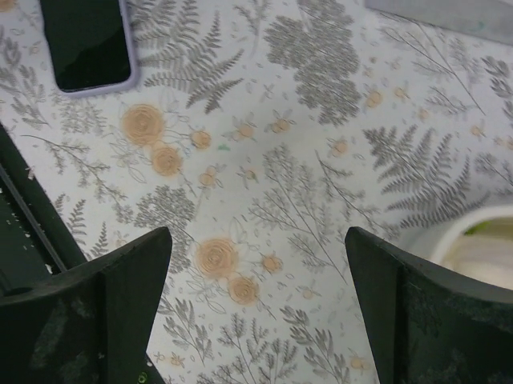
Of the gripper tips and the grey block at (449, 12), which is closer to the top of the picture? the grey block at (449, 12)
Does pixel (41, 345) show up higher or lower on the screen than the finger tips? lower
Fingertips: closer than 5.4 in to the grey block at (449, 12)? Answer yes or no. no
